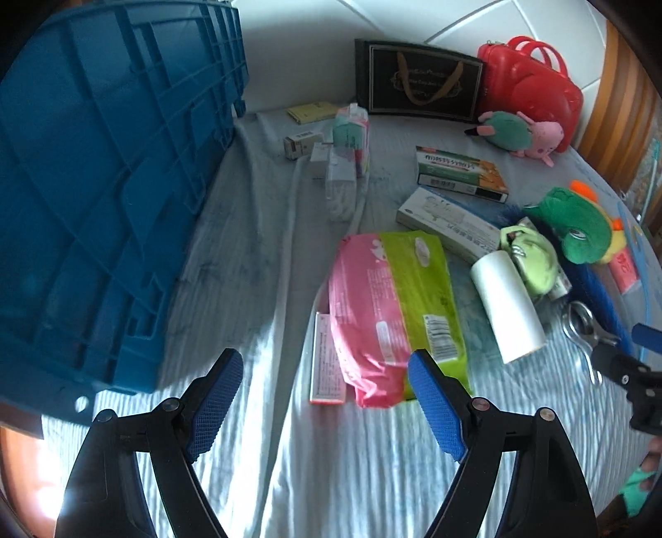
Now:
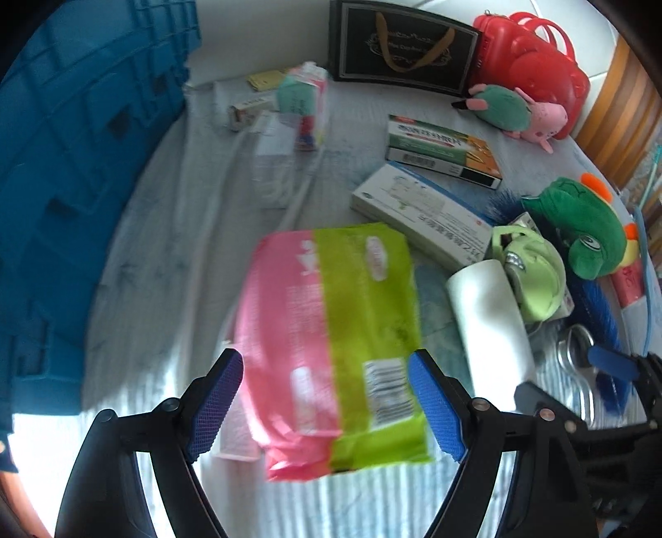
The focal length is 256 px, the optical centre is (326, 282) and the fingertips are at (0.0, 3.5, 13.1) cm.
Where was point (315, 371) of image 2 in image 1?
[391, 323]
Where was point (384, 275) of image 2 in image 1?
[428, 263]
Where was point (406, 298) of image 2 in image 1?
[444, 279]
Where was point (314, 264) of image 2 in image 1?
[382, 255]
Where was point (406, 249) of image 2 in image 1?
[441, 247]
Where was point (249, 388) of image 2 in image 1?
[344, 339]
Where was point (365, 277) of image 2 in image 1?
[417, 263]
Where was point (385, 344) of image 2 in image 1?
[434, 306]
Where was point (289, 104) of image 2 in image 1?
[343, 140]
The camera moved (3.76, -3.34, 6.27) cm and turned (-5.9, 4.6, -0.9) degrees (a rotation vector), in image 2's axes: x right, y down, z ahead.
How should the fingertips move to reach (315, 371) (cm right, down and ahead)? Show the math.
In image 1: (391, 323)
Lens distortion: small
Without the rotation = (391, 323) rotated by (5.9, -4.6, 0.9) degrees = (368, 297)
Disparity in y = 297 - 371 = -74 px
Pixels from centre = 297 - 282 = 15 px
Depth = (focal length * move down - pixels from centre * move ahead) / disparity = (256 * (-3.34) - 15 * 6.27) / (-74) = (-855.04 - 94.05) / (-74) = -949.09 / (-74) = 12.8 cm
Right of the camera: about -0.6 cm
Down from the camera: about 4.7 cm
Offset = (right, down, depth) - fingertips = (-0.6, 4.7, 12.8) - (0.0, 3.5, 13.1) = (-0.6, 1.2, -0.3) cm
Between the fingers? maybe
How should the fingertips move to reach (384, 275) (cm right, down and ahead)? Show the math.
In image 1: (428, 263)
Lens distortion: small
Without the rotation = (428, 263) rotated by (5.9, -4.6, 0.9) degrees = (406, 239)
Disparity in y = 239 - 275 = -36 px
Pixels from centre = 239 - 282 = -43 px
Depth = (focal length * move down - pixels from centre * move ahead) / disparity = (256 * (-3.34) - (-43) * 6.27) / (-36) = (-855.04 - (-269.61)) / (-36) = -585.43 / (-36) = 16.3 cm
Right of the camera = (x - centre x) * depth / focal length = (384 - 326) * 16.3 / 256 = 3.7 cm
Down from the camera = (y - centre y) * depth / focal length = (275 - 282) * 16.3 / 256 = -0.4 cm
Offset = (right, down, depth) - fingertips = (3.7, -0.4, 16.3) - (0.0, 3.5, 13.1) = (3.7, -3.9, 3.2) cm
Between the fingers? no
